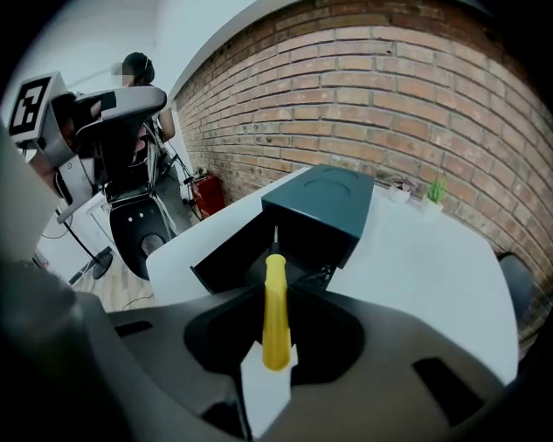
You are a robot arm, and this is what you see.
How much distance separates the camera from the black container at (226, 257)? (in centimetres)
=> Close to 16.4 cm.
Which one is closer to the lens, the spot at pixel (345, 172) or the spot at pixel (207, 169), in this image?
=> The spot at pixel (345, 172) is closer.
From the camera, how far is the spot at pixel (196, 262)? (in centimetres)
=> The depth is 18.5 cm.
Please report the distance between the lens and the spot at pixel (281, 109). (in centimetres)
=> It's 44.3 cm away.
Estimate the true distance between the black container at (226, 257) and the spot at pixel (224, 127). (in centimetres)
=> Best guess: 89.6 cm.
Need depth of the spot at pixel (224, 127) from the camera. (in centimetres)
=> The camera is 71.1 cm from the spot at pixel (224, 127).
